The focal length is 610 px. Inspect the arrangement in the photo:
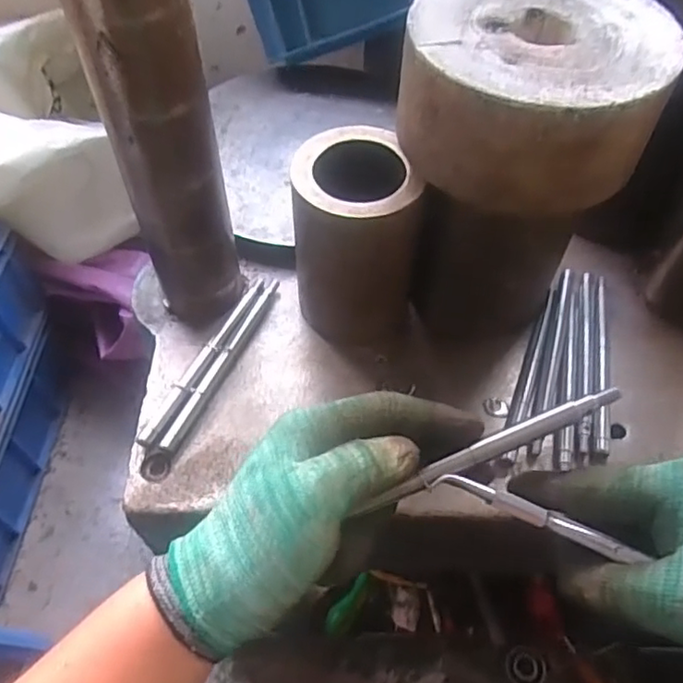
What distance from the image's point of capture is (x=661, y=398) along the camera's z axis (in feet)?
1.50

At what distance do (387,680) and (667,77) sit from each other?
27.29 inches

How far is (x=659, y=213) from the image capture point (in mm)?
516

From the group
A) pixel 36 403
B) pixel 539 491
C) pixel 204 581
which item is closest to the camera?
pixel 204 581

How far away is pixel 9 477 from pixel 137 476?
1.630 ft

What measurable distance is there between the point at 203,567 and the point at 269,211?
1.115 ft

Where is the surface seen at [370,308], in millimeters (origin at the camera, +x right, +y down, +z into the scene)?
(21, -24, 444)

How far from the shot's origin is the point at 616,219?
0.53m

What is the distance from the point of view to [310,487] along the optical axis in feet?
0.86

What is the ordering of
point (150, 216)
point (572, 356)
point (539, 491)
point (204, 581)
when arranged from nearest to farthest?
point (204, 581), point (539, 491), point (150, 216), point (572, 356)

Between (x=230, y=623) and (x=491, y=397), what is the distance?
10.28 inches

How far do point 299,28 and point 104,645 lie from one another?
55.7cm

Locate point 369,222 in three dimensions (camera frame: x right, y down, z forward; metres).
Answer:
(0.017, -0.072, 0.375)

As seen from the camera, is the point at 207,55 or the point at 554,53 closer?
the point at 554,53

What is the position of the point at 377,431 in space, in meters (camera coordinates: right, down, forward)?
(0.017, 0.044, 0.297)

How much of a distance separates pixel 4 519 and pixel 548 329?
71.8 centimetres

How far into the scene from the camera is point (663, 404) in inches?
17.88

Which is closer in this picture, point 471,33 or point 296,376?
point 471,33

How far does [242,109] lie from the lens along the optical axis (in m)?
0.61

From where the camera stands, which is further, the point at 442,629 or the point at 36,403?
the point at 36,403

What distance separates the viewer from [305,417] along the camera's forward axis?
0.29 m

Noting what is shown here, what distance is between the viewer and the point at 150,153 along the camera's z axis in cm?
36.5

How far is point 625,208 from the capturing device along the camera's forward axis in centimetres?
52.2
